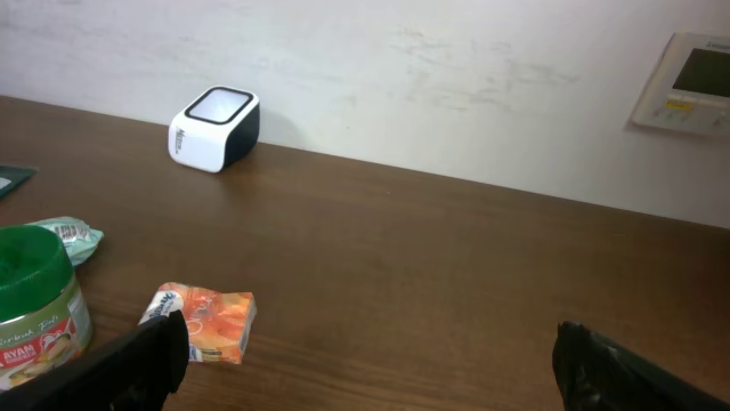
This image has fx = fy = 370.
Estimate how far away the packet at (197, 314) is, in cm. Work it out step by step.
Actual span ≈ 5.3 cm
Edge pixels: (192, 359), (201, 288)
Span in the image = √((201 - 192)² + (359 - 288)²) = 72 px
Distance from the camera = focal length · actual span / span in the image = 370 · 5.3 / 72 = 27.2 cm
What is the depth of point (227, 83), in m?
0.600
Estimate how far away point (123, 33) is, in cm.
58.4
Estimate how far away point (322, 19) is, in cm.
53.8
